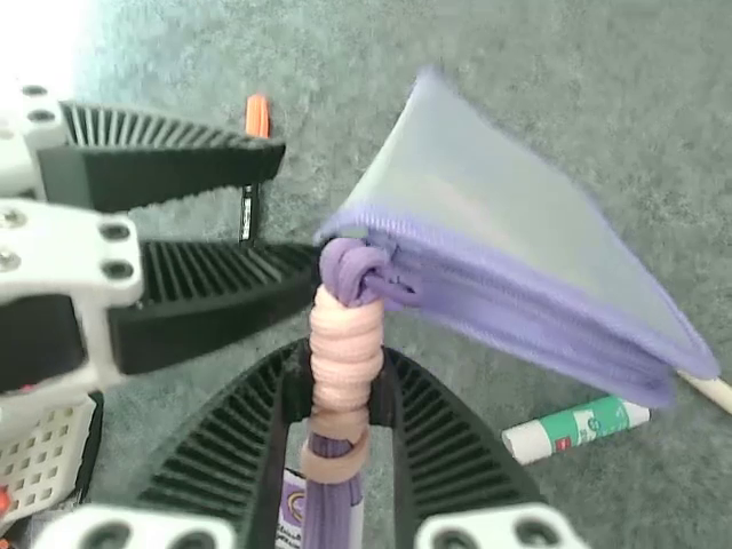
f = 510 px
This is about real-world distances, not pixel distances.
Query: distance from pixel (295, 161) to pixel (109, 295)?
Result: ~22.9 cm
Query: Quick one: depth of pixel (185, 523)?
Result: ~7.2 cm
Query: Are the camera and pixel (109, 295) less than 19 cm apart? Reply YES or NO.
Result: YES
